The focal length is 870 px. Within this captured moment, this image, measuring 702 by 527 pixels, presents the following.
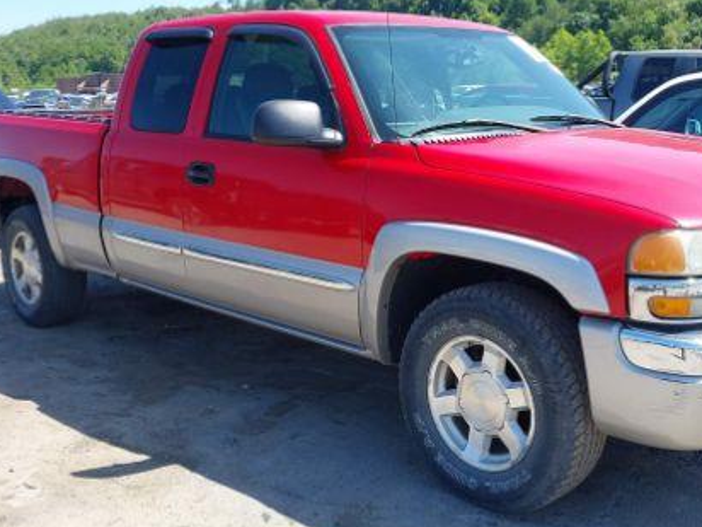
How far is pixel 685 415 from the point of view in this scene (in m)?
2.76

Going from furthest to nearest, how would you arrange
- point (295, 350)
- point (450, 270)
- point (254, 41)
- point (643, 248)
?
point (295, 350) → point (254, 41) → point (450, 270) → point (643, 248)

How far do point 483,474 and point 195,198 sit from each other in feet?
6.59

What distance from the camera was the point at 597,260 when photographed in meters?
2.84

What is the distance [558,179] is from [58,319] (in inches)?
161

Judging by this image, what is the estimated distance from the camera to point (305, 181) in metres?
3.82

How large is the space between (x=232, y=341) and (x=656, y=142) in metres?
3.03

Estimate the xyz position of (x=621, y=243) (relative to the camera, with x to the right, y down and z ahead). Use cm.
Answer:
(88, -7, 280)

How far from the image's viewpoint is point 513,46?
4542mm

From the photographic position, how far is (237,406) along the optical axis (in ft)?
14.9

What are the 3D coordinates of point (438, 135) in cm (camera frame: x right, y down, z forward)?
(36, -53, 360)

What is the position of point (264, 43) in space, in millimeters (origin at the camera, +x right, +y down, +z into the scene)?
(-417, -1069, 4267)

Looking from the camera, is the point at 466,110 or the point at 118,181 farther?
the point at 118,181

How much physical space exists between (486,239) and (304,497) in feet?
4.31

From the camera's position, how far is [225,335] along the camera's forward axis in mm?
5789

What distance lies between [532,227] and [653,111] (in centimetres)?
407

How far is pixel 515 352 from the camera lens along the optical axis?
3.12 metres

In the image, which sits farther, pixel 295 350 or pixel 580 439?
pixel 295 350

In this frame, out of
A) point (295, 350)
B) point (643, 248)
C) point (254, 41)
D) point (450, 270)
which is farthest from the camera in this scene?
point (295, 350)

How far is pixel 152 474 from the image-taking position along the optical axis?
12.6ft

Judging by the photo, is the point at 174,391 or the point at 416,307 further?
the point at 174,391

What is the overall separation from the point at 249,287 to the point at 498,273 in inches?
53.8

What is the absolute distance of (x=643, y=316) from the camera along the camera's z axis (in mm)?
2792
